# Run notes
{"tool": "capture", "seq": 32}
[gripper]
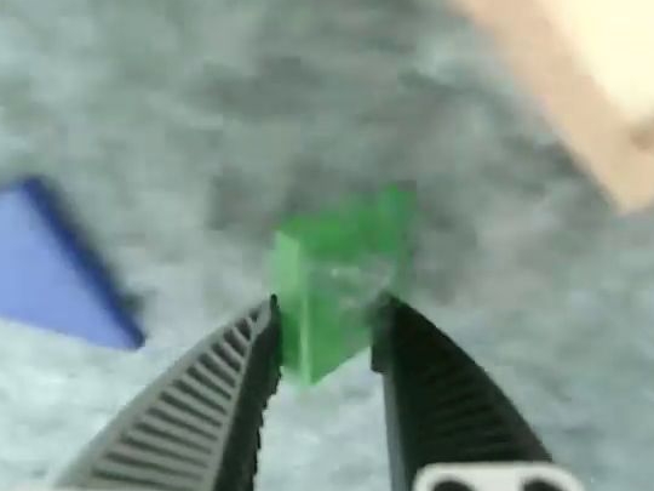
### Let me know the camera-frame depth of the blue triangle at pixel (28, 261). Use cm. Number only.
12.0

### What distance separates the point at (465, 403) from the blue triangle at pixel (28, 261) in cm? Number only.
9.5

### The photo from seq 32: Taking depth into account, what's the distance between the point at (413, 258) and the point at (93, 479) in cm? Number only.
8.1

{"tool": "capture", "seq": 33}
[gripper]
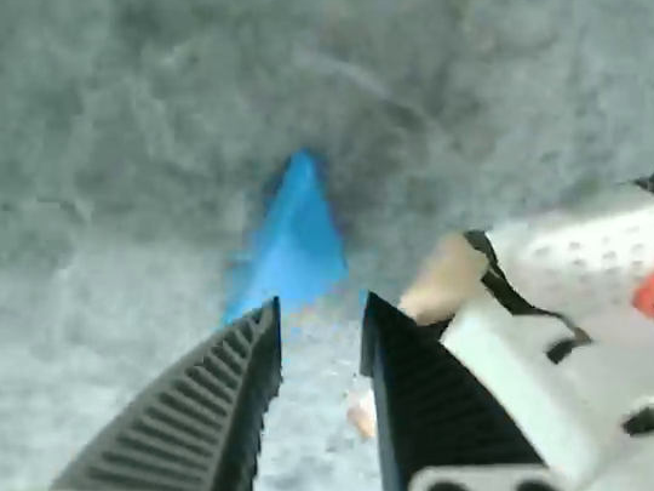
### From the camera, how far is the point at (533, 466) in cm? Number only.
8.1

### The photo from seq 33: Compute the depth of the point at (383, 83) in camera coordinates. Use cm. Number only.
11.8

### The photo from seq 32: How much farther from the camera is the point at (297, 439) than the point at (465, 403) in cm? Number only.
6.3

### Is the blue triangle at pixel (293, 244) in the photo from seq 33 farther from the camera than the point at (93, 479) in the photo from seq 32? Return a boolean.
True

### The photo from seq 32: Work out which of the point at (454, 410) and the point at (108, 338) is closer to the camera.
point at (454, 410)

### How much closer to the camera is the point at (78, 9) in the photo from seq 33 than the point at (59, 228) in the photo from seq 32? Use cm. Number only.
2.9

